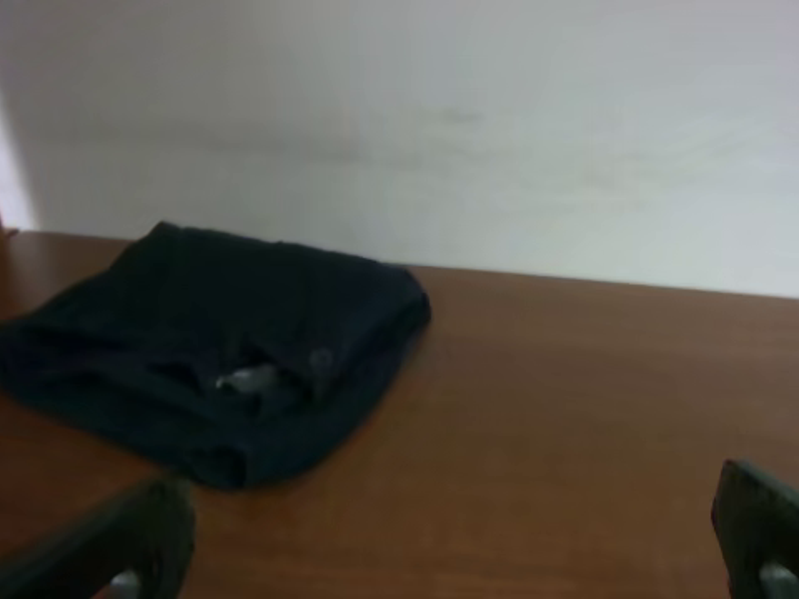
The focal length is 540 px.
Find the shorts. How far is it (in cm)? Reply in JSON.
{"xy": [207, 348], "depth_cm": 39.4}
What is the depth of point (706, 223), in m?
0.590
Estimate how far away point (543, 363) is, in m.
0.470
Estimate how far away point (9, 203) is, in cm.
62.2
